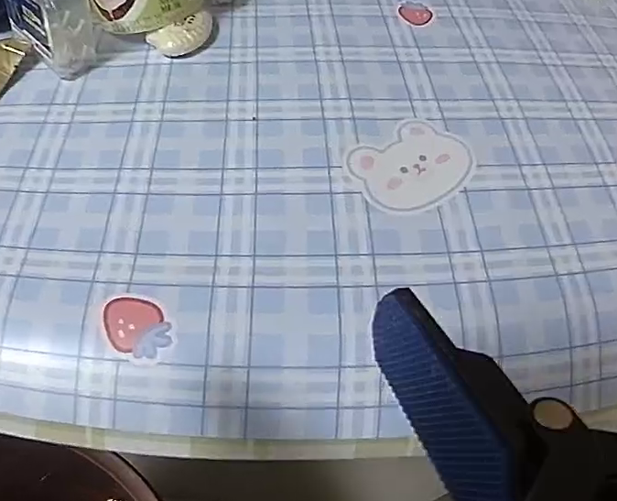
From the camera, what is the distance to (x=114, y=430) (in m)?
0.209

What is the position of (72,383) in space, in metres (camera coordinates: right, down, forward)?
(-0.091, 0.056, 0.209)

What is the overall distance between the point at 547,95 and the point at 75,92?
0.287 metres

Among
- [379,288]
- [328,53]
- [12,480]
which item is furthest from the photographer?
[12,480]

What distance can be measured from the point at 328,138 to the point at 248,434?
151 mm

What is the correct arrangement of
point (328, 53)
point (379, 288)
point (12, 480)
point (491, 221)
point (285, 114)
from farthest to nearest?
point (12, 480), point (328, 53), point (285, 114), point (491, 221), point (379, 288)

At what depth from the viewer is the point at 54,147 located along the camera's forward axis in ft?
0.895

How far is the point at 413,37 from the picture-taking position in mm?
343

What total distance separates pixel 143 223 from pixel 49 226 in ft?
0.148

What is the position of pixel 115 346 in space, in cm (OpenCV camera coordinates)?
(-7.5, 4.0, 21.5)

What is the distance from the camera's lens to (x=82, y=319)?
0.218 metres

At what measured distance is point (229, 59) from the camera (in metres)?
0.321

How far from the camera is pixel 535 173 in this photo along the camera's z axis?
0.279m

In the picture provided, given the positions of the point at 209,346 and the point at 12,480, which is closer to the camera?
the point at 209,346

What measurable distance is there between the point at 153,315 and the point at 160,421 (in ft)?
0.145

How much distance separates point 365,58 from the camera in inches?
12.87

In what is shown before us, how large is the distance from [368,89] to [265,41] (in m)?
0.076

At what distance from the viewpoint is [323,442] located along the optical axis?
0.215 metres

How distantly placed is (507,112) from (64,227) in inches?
9.71

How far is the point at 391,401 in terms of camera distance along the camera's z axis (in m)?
0.216

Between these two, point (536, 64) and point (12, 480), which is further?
point (12, 480)

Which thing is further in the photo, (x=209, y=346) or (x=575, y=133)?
(x=575, y=133)

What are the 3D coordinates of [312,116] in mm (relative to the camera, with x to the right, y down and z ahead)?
(3, -70, 295)
